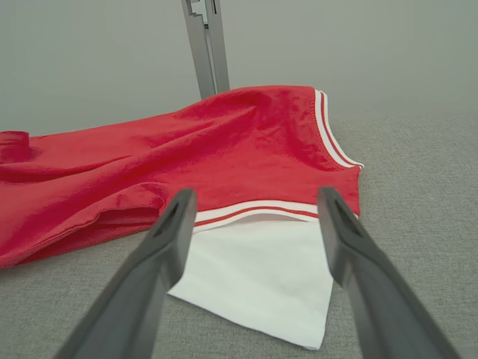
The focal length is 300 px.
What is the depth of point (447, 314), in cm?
19.8
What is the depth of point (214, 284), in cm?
22.0
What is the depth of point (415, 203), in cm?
27.9
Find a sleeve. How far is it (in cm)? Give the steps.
Location: (257, 277)
Endpoints: (242, 326), (281, 215)
Apparent span = sqrt((281 - 242)^2 + (326 - 215)^2) = 118 px
Actual span ≈ 9.0 cm
Depth = focal length * actual span / apparent span = 300 * 9.0 / 118 = 22.9 cm
